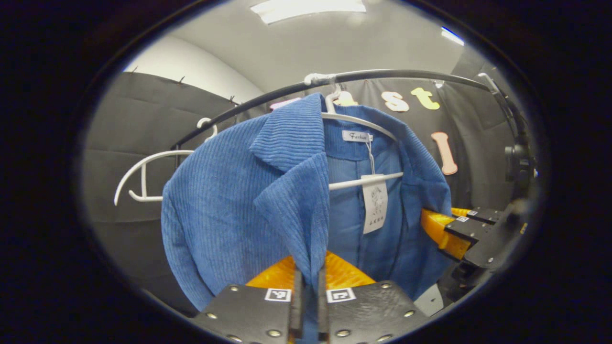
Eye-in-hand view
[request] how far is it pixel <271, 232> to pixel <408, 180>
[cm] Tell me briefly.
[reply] The estimated distance from pixel <408, 180> to pixel <271, 232> is 20.2 centimeters.
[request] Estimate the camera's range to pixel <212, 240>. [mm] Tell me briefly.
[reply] Relative to the camera, pixel <212, 240> sits at a depth of 104 millimeters.
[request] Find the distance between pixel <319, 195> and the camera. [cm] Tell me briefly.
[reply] Seen from the camera, pixel <319, 195> lies at a depth of 10.9 centimeters.
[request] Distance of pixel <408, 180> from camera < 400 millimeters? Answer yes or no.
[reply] Yes
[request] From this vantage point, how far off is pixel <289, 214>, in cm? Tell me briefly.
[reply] In camera coordinates, pixel <289, 214> has a depth of 10.8 centimeters.
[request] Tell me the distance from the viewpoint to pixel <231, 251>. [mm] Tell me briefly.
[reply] The distance from the camera to pixel <231, 251> is 109 millimeters.
